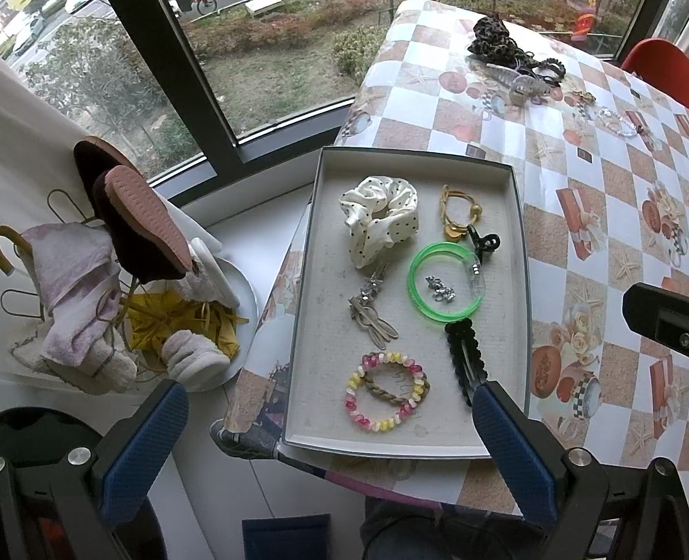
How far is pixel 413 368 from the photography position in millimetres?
290

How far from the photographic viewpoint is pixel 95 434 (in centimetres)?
49.4

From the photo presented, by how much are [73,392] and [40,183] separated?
0.395 meters

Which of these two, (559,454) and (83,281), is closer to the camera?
(559,454)

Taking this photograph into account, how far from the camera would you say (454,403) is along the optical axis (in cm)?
29.2

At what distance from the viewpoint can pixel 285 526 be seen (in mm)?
715

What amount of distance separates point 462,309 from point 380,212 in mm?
124

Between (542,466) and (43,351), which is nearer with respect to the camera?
(542,466)

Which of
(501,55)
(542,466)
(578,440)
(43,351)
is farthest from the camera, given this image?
(501,55)

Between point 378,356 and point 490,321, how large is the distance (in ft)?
0.383

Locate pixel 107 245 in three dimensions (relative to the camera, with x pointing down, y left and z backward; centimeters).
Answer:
(-5.8, 39.4, -47.6)

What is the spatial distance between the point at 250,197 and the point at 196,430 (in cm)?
69.6

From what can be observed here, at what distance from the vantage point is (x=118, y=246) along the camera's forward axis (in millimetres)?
426

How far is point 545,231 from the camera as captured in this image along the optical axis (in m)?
0.344

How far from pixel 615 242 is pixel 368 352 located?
338mm

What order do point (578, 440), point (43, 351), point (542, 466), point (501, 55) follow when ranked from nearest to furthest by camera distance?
1. point (542, 466)
2. point (578, 440)
3. point (43, 351)
4. point (501, 55)

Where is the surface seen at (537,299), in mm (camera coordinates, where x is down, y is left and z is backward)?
(19, -202, -321)

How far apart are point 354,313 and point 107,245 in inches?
17.44

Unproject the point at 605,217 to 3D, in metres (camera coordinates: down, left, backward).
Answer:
(-0.080, -0.334, -0.344)

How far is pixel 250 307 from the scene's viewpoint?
910 mm

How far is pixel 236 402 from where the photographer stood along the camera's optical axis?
0.316m

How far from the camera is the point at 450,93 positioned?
1.354 feet

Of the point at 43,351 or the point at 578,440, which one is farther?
the point at 43,351
